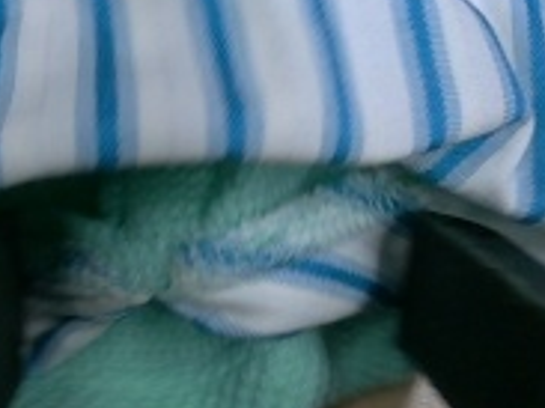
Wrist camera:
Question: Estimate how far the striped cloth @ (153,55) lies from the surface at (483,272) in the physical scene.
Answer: ~44 millimetres.

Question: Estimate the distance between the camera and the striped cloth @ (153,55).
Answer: ~70 millimetres.

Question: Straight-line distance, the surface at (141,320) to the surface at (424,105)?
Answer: ~46 millimetres.

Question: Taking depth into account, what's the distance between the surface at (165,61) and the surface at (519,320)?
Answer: ~46 millimetres.

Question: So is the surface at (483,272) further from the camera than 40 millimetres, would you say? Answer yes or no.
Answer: Yes.

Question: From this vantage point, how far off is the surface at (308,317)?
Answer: ~88 millimetres.

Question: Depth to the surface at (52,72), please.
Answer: ~68 millimetres.

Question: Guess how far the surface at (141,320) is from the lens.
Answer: ~90 millimetres.

